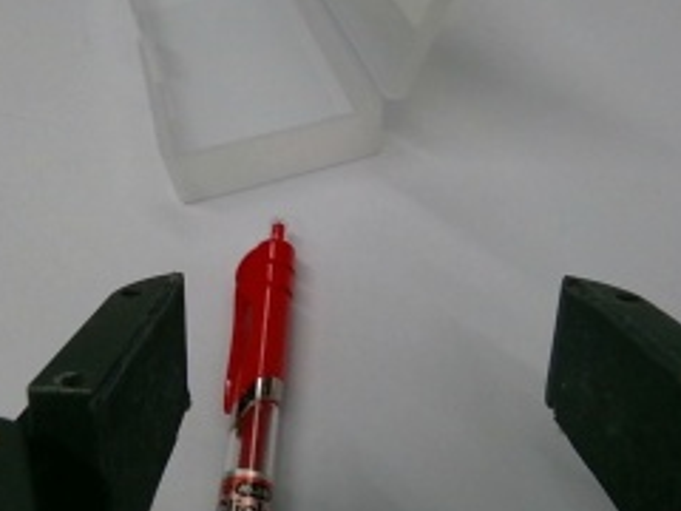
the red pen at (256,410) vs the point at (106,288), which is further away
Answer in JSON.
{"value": "point at (106,288)"}
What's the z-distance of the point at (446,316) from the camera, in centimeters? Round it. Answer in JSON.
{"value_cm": 16}
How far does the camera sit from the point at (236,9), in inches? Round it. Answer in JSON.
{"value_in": 11}
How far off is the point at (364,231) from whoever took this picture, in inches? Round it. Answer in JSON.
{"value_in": 7}
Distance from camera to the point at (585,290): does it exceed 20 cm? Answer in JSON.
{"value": false}
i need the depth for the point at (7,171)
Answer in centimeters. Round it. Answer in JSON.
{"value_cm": 21}
